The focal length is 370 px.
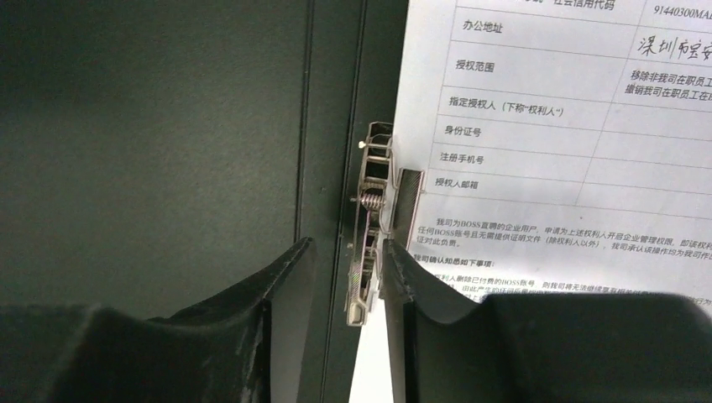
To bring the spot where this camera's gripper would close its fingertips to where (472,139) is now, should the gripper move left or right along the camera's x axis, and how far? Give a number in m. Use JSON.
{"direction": "right", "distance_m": 0.051}

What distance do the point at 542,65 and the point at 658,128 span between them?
0.057 meters

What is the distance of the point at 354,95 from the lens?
148mm

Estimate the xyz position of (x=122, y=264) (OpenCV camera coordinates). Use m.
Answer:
(-0.122, 0.033, 0.184)

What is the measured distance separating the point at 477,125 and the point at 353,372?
0.150m

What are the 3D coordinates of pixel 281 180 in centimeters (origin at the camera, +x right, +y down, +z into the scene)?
(-3.6, -0.8, 16.3)

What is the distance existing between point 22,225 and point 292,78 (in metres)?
0.155

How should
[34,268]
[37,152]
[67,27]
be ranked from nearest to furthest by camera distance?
[67,27] → [37,152] → [34,268]

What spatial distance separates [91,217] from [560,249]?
0.734 feet

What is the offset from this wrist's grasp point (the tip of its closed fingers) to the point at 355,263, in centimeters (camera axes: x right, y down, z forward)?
(0.2, 1.2, 2.6)

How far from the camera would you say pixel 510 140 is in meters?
0.150

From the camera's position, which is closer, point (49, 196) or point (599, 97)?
point (599, 97)

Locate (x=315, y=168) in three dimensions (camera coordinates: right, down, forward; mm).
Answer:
(-21, -14, 160)

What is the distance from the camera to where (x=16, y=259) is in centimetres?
18.5

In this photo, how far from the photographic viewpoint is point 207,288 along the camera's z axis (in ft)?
0.617

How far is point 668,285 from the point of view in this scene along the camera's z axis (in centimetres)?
17.6

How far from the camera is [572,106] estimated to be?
0.473 ft

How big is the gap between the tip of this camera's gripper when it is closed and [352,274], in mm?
33

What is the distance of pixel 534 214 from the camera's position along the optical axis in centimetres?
16.3

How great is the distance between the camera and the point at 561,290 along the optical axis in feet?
0.587

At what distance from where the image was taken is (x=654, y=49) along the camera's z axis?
136 mm

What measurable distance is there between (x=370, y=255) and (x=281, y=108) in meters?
0.077

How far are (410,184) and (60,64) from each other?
15.2 centimetres

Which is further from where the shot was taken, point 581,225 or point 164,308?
point 164,308

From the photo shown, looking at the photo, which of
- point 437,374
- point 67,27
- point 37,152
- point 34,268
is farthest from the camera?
point 34,268

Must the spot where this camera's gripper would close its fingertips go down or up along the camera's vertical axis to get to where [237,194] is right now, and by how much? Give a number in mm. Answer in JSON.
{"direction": "up", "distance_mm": 21}

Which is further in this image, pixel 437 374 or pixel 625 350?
pixel 437 374
